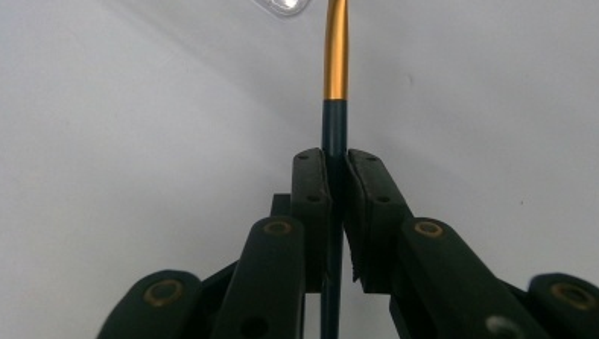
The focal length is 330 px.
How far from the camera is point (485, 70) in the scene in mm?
143

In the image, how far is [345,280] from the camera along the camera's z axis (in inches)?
5.59

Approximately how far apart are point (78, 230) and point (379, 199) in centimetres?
13.8

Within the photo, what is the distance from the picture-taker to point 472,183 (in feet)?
0.47

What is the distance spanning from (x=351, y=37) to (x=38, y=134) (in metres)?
0.14

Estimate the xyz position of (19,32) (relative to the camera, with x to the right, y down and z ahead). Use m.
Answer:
(-0.121, -0.059, 0.146)

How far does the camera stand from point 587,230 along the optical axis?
0.469ft

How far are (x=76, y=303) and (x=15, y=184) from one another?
58mm

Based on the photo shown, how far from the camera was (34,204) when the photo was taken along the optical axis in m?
0.15

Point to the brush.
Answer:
(333, 125)

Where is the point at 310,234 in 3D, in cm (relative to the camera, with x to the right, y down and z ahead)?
(0.2, 1.4, 7.0)

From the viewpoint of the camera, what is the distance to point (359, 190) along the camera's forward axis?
0.07 meters

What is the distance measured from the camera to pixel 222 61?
0.14 meters

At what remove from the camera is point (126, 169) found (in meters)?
0.15

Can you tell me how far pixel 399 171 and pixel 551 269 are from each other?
0.08m
